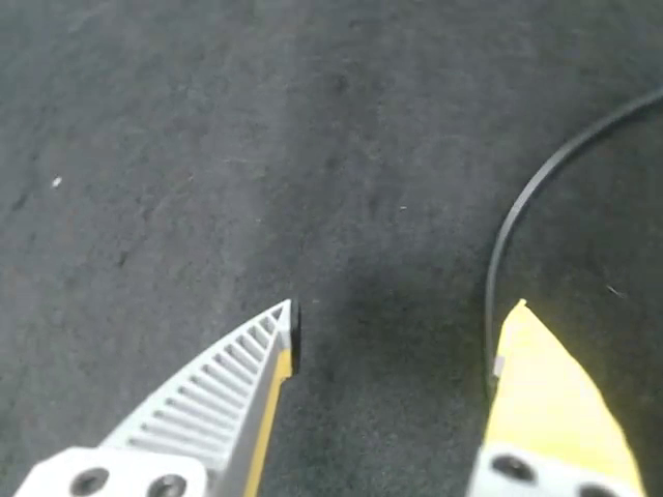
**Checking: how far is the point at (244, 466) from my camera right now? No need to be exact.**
around 85 millimeters

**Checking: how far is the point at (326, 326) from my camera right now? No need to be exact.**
around 154 millimeters

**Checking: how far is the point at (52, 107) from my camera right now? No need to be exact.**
around 156 millimeters

